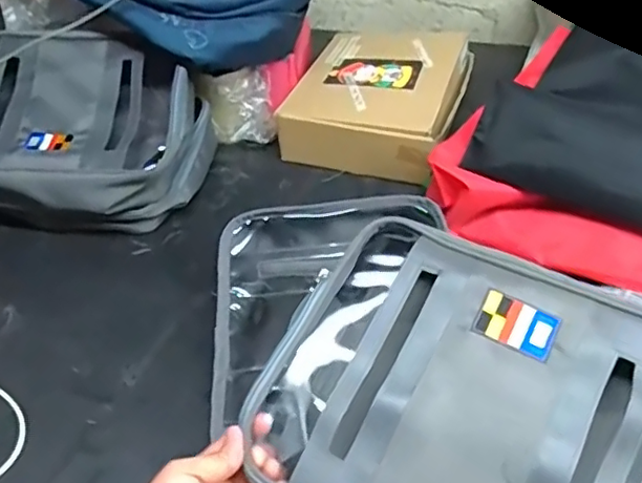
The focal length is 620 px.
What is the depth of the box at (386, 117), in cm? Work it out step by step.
Endpoints: (277, 109), (458, 107)
Physical size ≈ 25.5 cm
Size in pixels = sqrt((458 - 277)^2 + (109 - 107)^2) = 181 px
Distance = focal length * physical size / size in pixels = 620 * 25.5 / 181 = 87.3 cm
